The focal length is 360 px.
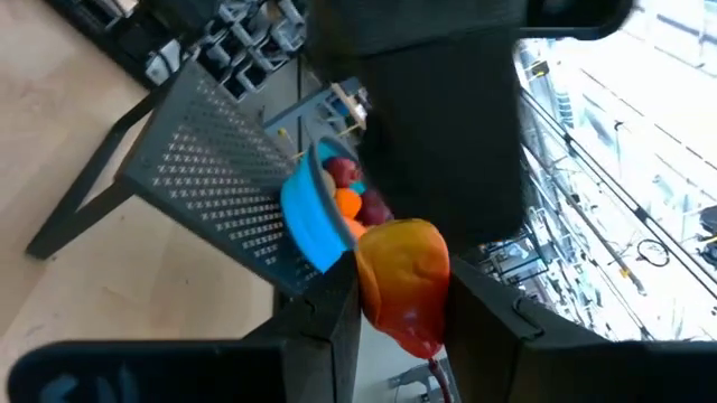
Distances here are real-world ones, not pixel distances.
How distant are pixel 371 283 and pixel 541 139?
17.912 feet

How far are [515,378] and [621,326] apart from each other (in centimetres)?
524.2

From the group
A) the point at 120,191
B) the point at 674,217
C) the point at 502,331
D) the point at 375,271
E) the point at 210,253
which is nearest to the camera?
the point at 502,331

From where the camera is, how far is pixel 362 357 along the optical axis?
8.554 ft

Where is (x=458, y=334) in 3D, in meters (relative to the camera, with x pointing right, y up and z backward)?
(0.023, -0.030, -0.082)

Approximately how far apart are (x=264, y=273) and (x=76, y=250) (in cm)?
17.6

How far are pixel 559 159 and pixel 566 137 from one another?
0.961 ft

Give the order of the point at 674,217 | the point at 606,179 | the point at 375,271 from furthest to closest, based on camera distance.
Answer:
the point at 606,179 > the point at 674,217 > the point at 375,271

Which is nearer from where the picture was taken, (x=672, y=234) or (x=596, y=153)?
(x=672, y=234)

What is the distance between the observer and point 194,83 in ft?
1.271

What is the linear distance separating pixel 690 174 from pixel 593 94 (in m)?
1.375

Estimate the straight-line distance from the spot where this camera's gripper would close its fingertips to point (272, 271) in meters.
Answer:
0.272

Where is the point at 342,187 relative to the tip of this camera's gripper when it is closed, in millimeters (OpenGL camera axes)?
(-33, 38, -357)

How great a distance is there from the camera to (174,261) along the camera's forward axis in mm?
427

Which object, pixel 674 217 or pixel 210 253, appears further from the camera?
pixel 674 217

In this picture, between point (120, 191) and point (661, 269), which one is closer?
point (120, 191)

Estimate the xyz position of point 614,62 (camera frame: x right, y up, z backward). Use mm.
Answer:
(2694, 1487, -3768)

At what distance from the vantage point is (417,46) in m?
0.072

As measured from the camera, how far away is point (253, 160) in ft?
1.392

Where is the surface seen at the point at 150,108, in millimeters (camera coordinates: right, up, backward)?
(-255, 115, -436)

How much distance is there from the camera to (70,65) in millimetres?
426

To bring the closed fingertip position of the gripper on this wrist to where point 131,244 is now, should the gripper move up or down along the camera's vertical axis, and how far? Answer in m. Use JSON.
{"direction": "down", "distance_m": 0.027}

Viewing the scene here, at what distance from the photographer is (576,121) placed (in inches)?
172.93

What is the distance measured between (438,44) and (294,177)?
353mm

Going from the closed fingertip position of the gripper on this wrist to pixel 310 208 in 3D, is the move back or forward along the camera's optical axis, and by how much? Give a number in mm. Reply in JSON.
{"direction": "forward", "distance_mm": 270}

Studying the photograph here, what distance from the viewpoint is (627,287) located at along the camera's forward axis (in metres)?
4.005

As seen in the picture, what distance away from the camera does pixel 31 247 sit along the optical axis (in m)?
0.299
